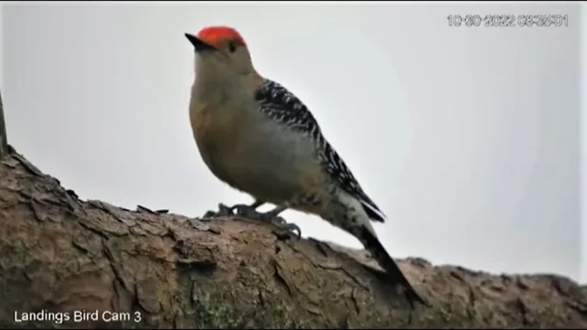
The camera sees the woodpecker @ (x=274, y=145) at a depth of 62.1 cm.
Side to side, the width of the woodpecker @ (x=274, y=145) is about 6.5 cm.
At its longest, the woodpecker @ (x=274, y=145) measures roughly 21.5 cm.
